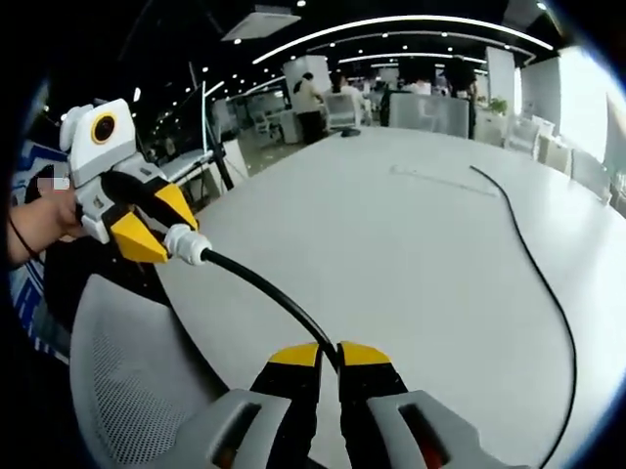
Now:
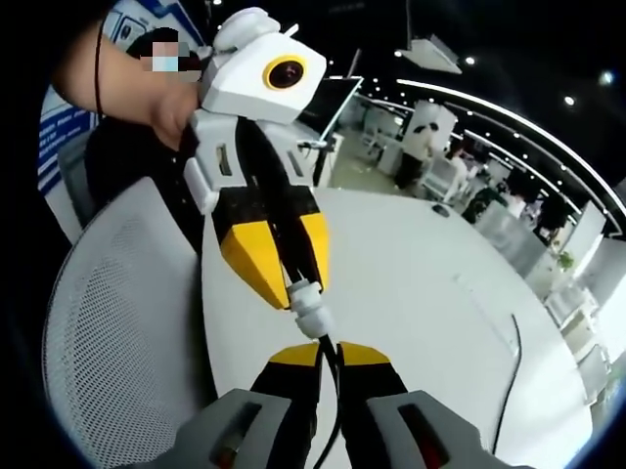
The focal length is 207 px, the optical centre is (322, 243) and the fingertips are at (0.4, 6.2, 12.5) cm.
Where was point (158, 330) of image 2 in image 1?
[169, 378]
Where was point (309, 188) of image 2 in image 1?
[160, 177]
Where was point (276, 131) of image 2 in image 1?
[126, 164]
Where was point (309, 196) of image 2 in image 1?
[160, 181]
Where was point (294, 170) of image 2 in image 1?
[145, 174]
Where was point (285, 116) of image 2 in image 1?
[125, 151]
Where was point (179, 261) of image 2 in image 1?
[155, 317]
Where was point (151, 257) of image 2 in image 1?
[129, 326]
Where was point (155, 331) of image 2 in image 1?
[166, 381]
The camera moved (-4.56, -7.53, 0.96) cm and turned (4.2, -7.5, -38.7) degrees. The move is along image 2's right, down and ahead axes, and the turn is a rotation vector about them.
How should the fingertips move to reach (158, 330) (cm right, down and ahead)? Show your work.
Same point in image 1: (169, 378)
Lens distortion: too large to triangulate
Depth ≈ 17.2 cm
Right of the camera ≈ -19.4 cm
Down from the camera ≈ 10.4 cm
Offset = (right, down, depth) - fingertips = (-19.4, 10.4, 17.2) - (0.4, 6.2, 12.5) = (-19.8, 4.2, 4.7) cm
Would closing now pinch that exact spot? no
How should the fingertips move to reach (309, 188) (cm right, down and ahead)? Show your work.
Same point in image 1: (160, 177)
Lens distortion: too large to triangulate
Depth ≈ 13.6 cm
Right of the camera = (x - centre x) · depth / focal length = (309 - 322) · 13.6 / 207 = -0.9 cm
Down from the camera = (y - centre y) · depth / focal length = (188 - 243) · 13.6 / 207 = -3.6 cm
Offset = (right, down, depth) - fingertips = (-0.9, -3.6, 13.6) - (0.4, 6.2, 12.5) = (-1.3, -9.8, 1.1) cm
Would closing now pinch that exact spot? no
